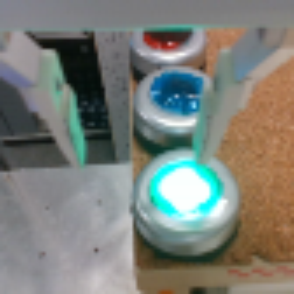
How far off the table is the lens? 234 mm.
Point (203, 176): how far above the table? 39 mm.
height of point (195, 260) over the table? 0 mm.
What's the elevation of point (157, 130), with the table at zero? 33 mm.
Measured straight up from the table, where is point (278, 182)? 0 mm.
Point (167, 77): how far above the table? 44 mm.
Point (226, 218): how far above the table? 32 mm.
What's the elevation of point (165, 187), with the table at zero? 39 mm.
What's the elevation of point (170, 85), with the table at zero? 44 mm.
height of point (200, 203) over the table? 38 mm.
